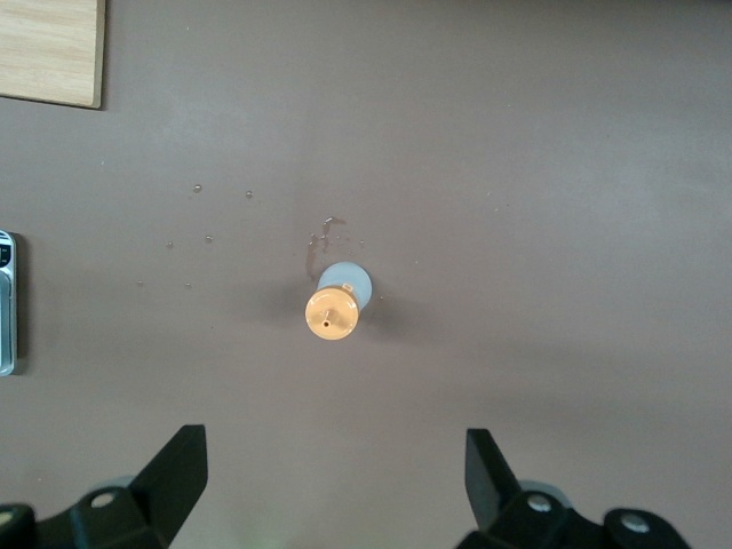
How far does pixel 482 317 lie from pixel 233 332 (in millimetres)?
341

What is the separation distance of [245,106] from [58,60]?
238 millimetres

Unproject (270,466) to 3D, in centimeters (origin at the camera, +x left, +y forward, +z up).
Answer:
(14.3, 64.0, -27.6)

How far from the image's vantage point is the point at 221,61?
56.0cm

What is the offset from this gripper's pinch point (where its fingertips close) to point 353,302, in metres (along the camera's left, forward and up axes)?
(0.004, 0.273, 0.034)

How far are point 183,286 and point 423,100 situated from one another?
0.40 meters

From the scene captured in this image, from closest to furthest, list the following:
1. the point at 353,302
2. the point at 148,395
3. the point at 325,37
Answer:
the point at 353,302 → the point at 325,37 → the point at 148,395

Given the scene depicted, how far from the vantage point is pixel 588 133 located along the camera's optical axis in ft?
1.83

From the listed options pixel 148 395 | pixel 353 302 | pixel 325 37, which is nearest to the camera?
pixel 353 302

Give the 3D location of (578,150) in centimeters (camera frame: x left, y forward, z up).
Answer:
(-26.7, 56.1, 16.1)

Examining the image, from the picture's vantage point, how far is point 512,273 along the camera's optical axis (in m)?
0.59

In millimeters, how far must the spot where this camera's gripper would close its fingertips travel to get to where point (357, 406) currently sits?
474

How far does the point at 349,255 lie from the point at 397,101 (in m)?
0.21

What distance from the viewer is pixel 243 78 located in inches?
22.15

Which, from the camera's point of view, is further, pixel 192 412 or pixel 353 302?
pixel 192 412

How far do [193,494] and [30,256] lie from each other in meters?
0.63

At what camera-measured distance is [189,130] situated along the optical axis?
1.885ft

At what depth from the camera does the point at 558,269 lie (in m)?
0.58

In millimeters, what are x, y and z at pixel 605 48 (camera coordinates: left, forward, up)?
(-293, 542, 282)

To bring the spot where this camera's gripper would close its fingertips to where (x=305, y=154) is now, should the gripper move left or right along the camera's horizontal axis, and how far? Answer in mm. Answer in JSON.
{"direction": "left", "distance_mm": 71}

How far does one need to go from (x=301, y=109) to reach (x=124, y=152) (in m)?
0.24

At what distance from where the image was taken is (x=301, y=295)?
60.2cm

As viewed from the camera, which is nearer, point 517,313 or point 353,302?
point 353,302

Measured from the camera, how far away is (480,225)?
579 millimetres

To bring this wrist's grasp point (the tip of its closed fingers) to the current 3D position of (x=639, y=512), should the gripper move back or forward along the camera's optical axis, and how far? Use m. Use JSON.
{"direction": "back", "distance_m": 0.064}

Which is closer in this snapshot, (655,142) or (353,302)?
(353,302)

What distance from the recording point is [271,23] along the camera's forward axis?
0.55 meters
